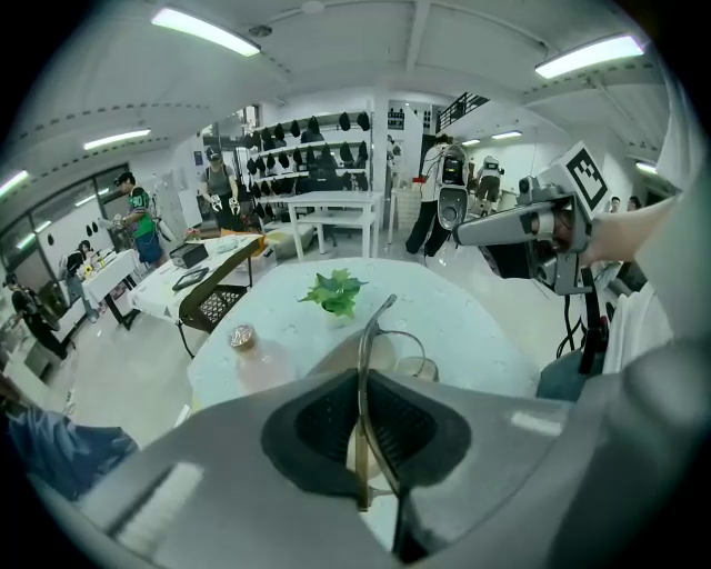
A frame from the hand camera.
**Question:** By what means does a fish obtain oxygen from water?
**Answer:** A fish obtains oxygen from water chiefly by means of its gills.

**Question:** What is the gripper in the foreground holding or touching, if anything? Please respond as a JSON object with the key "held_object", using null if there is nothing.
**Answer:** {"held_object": "a thin, curved-framed item resembling a pair of eyeglasses"}

**Question:** Pick the nearer of point column 429, row 257 and point column 261, row 268.
**Answer:** Point column 261, row 268.

**Question:** depth of point column 412, row 273
Round it. Don't use digits.
**Answer:** Forty-five centimetres.

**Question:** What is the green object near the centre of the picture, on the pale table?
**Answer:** A leafy plant.

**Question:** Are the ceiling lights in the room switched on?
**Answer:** Yes, they are on.

**Question:** please estimate depth for point column 433, row 259
Round it. Don't use digits.
**Answer:** Two hundred one centimetres.

**Question:** Please tell me the depth of the spot seen at column 334, row 361 as seen from the camera. Round it. Don't use digits.
**Answer:** Eighteen centimetres.

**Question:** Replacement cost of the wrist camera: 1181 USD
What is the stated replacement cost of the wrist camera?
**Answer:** 1181 USD

